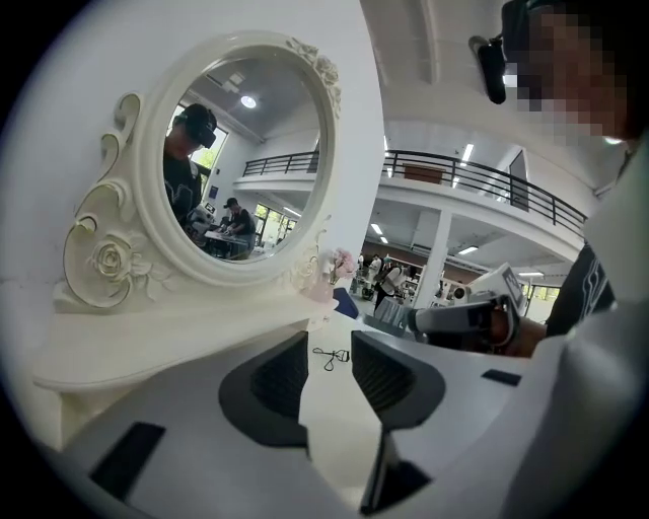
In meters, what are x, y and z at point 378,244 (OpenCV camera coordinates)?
(1.803, -0.486, 5.231)

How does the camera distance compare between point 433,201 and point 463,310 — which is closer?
point 463,310

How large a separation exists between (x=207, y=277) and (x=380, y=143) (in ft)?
4.445

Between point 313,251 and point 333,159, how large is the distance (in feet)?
1.122

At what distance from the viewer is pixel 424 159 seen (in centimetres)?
270.1

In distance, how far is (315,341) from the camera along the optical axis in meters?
0.439

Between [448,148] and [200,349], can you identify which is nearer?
[200,349]

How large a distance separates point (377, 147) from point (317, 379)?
132.1 centimetres

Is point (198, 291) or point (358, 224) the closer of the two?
point (198, 291)

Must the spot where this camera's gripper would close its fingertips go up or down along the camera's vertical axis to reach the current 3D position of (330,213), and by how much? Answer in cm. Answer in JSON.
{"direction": "up", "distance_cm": 22.6}

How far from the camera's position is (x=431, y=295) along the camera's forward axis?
2363 mm

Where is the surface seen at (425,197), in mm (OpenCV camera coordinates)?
(1858, -1169, 2512)

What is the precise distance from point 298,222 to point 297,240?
74 mm

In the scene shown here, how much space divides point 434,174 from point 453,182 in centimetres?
42.5

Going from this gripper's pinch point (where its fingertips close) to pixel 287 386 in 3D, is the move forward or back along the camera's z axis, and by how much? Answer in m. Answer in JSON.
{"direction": "back", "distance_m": 0.041}

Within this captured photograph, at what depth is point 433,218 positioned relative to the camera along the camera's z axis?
9.584ft

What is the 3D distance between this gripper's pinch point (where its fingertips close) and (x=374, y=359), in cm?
4.3

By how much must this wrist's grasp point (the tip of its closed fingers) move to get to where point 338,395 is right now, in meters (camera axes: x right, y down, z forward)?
(0.014, 0.232, 0.145)

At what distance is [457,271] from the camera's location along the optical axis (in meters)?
4.002

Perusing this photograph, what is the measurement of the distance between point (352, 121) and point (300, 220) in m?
0.496

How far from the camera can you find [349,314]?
1.002m

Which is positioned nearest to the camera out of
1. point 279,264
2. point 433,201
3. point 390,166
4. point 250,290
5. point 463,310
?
point 463,310

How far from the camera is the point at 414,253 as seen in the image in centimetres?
460.0

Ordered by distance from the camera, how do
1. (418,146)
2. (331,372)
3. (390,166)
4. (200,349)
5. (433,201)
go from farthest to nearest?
(418,146) > (390,166) > (433,201) > (331,372) > (200,349)

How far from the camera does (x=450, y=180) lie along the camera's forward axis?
2.357 metres

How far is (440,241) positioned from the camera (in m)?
2.340

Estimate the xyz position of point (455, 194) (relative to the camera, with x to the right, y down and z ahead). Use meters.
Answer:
(2.334, -1.176, 2.188)
